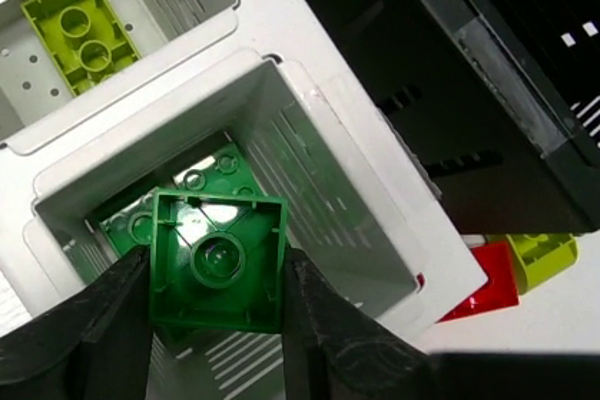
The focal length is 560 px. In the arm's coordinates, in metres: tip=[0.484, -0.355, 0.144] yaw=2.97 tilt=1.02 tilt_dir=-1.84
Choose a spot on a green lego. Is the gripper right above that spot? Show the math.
Green lego: pixel (218, 245)
Going straight down, the gripper lands at: (218, 260)
Error right in the image ≈ -0.001 m
Error up in the image ≈ 0.004 m
Image right, in the arm's axes = (cos(yaw), sin(yaw)) = (cos(2.97), sin(2.97)) = (-0.985, 0.171)
Image up, in the arm's axes = (-sin(yaw), cos(yaw)) = (-0.171, -0.985)
Move = error right * image right + error up * image up = -0.001 * (-0.985, 0.171) + 0.004 * (-0.171, -0.985) = (0.000, -0.004) m
Target = tip + move = (0.484, -0.355) + (0.000, -0.004) = (0.484, -0.359) m
Distance to move = sqrt(0.000^2 + (-0.004)^2) = 0.004 m
Lined up (within 0.02 m)? 0.004 < 0.02, so yes
